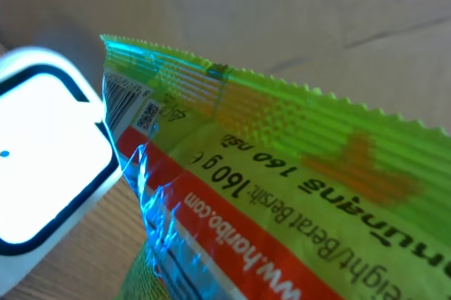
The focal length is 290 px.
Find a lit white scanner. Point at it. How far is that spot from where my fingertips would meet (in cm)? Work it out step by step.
Where the fingertips would meet: at (231, 269), depth ≈ 9.5 cm
Lit white scanner: at (13, 172), depth ≈ 12.4 cm
Forward = object depth - fingertip depth = 12.4 - 9.5 = 2.9 cm
Right of the fingertips ≈ -9.3 cm
Down from the fingertips ≈ -3.0 cm
Straight-line distance = sqrt(forward^2 + right^2 + down^2) = sqrt(2.9^2 + (-9.3)^2 + (-3.0)^2) = 10.2 cm
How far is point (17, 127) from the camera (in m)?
0.125
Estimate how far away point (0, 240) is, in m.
0.122
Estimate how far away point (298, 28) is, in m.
0.197
